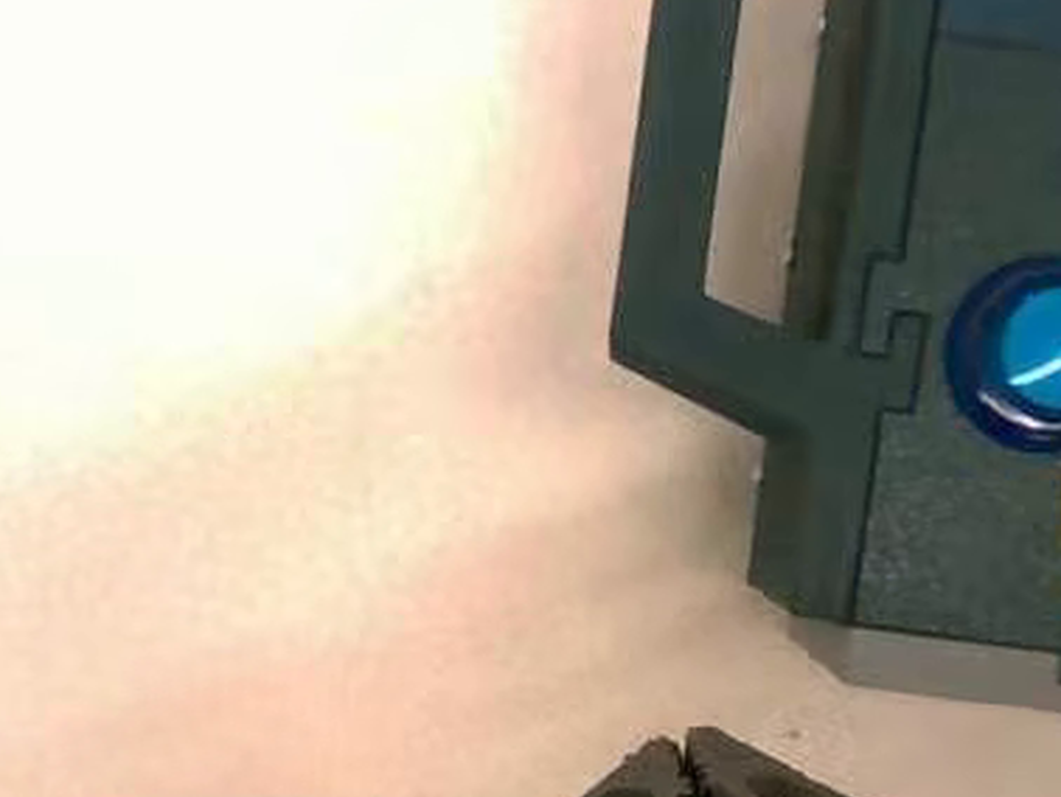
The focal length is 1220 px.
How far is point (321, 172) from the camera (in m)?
0.29
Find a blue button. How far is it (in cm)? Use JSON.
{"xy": [1039, 346], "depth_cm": 20.0}
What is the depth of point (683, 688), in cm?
29.7
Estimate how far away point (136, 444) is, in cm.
29.4
